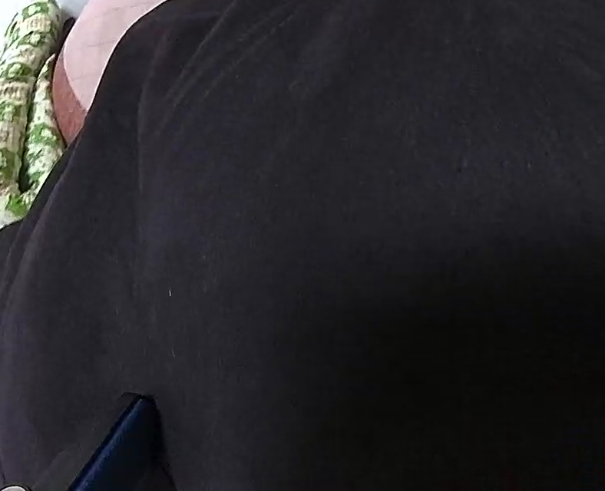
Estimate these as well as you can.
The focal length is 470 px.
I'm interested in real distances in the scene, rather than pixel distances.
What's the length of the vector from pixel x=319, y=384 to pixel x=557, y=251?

1.9 inches

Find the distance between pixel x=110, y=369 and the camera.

4.7 inches

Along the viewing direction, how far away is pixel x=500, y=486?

2.8 inches

